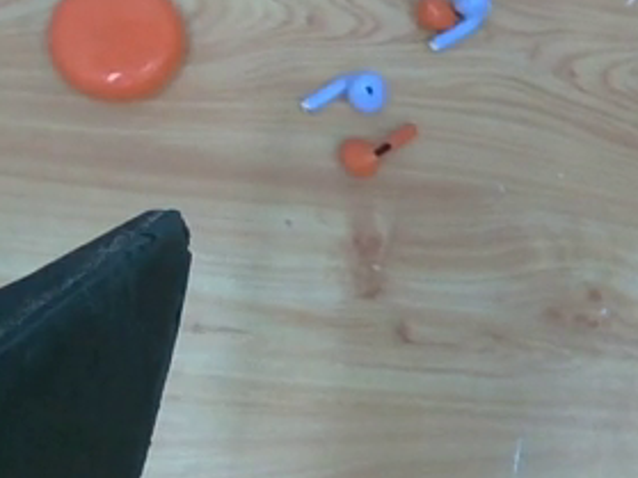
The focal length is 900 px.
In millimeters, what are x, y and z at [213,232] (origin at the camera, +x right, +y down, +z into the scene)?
(-39, -3, 350)

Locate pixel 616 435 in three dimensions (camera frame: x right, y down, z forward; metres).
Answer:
(0.115, 0.076, 0.344)

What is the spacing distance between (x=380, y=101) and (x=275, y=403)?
0.12 metres

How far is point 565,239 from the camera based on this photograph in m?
0.35

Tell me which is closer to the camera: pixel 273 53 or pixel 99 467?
pixel 99 467

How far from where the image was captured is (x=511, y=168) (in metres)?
0.36

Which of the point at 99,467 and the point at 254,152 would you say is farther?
the point at 254,152

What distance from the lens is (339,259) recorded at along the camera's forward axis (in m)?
0.35

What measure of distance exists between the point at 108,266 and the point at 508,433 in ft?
0.82

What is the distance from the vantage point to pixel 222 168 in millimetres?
353

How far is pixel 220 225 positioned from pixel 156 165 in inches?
1.33

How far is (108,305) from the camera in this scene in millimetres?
123

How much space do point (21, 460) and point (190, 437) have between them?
24.4 cm

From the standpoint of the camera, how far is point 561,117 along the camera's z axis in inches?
14.13

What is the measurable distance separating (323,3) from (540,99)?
3.86 inches

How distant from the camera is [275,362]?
345mm

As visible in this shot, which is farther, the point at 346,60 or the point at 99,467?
the point at 346,60

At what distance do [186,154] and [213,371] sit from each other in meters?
0.08

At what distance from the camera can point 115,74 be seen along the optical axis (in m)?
0.34

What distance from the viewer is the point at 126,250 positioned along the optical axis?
0.431 ft

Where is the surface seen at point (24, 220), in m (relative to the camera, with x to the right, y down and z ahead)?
(-0.108, -0.008, 0.348)
